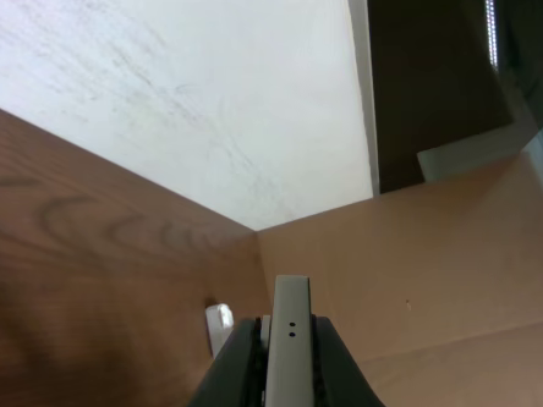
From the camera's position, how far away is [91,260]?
0.470m

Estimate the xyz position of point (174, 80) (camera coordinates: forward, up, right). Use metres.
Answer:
(0.411, 0.127, -0.100)

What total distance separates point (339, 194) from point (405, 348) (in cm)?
42.4

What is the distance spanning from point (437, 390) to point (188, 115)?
886 mm

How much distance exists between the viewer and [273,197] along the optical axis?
86.9cm

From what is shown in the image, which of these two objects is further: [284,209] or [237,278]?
[284,209]

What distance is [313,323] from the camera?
0.088 m

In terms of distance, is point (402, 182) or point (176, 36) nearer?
point (176, 36)

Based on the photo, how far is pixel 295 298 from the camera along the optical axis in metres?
0.086

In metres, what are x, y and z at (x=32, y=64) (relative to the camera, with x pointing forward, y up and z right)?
(0.355, 0.124, -0.211)

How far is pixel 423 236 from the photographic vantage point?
1029 mm

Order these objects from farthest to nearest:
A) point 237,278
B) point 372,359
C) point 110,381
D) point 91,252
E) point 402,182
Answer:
point 402,182, point 372,359, point 237,278, point 91,252, point 110,381

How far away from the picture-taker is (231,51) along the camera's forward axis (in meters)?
0.387

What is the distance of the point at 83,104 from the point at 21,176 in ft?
0.314

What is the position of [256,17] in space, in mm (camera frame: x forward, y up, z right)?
(352, 166, -13)

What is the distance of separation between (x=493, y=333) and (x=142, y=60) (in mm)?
969

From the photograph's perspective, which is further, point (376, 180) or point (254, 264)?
point (254, 264)

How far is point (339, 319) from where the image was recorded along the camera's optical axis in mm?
1056

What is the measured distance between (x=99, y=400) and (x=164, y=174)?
0.332 metres

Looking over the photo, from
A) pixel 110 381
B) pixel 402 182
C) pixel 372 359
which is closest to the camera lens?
pixel 110 381

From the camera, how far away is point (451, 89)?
86.6cm

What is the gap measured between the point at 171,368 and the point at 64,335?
8.07 inches

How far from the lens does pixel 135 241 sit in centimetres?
56.8
